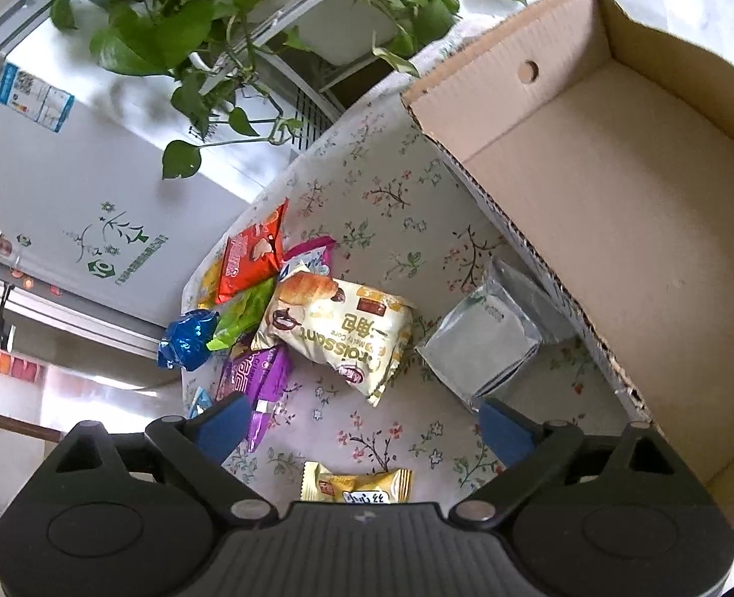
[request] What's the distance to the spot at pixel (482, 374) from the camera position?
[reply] roughly 19.6cm
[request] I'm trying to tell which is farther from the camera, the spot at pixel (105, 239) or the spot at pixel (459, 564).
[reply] the spot at pixel (105, 239)
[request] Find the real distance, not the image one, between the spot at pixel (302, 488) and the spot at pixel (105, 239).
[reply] roughly 50.5cm
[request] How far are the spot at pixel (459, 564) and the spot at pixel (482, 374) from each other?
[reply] roughly 16.2cm
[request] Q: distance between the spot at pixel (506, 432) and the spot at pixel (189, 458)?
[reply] roughly 8.5cm
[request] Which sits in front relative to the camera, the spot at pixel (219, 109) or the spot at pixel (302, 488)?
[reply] the spot at pixel (302, 488)
